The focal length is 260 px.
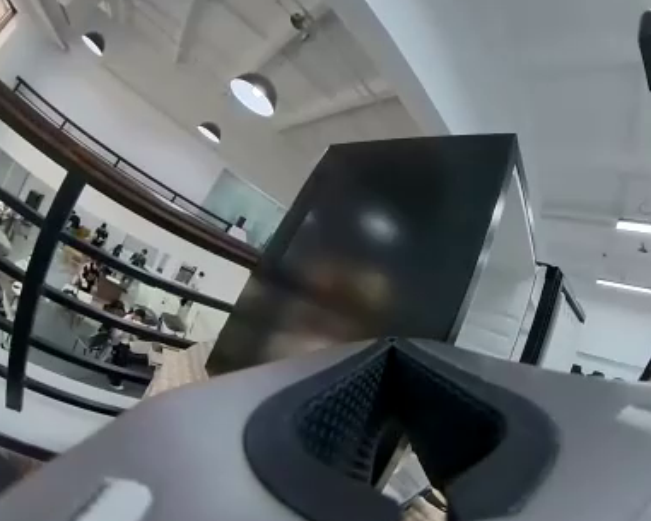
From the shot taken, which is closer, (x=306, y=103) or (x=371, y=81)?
(x=371, y=81)

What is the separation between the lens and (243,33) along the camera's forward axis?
126.16 inches

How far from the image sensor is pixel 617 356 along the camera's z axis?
11.291ft

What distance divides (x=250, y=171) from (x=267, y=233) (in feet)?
5.68

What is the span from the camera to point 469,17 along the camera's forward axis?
1.29 meters

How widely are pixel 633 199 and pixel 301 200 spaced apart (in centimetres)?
476.7

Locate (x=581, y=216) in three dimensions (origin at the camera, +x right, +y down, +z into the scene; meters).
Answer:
(4.275, -0.604, 2.948)

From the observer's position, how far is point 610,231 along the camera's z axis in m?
2.75

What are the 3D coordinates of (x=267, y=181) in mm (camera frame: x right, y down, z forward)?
(-1502, -1919, 6393)

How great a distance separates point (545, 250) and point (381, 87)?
504.5 cm

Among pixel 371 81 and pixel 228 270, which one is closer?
pixel 371 81

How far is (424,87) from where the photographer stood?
1160 mm

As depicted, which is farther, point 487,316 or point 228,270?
point 228,270

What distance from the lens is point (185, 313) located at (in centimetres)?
529.6

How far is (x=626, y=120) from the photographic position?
130.3 centimetres

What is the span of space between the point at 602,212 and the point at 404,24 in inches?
176.32

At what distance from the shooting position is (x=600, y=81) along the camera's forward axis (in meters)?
1.21

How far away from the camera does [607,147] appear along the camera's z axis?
174.3 centimetres

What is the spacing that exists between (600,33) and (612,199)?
2710mm

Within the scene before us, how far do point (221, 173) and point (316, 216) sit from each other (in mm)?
6607

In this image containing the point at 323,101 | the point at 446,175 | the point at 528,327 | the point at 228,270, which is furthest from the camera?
the point at 228,270

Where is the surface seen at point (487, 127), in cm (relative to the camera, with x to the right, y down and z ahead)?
(137.4, -115.2, 173.7)

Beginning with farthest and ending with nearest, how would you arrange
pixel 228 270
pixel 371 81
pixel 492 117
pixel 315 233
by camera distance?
pixel 228 270, pixel 371 81, pixel 492 117, pixel 315 233
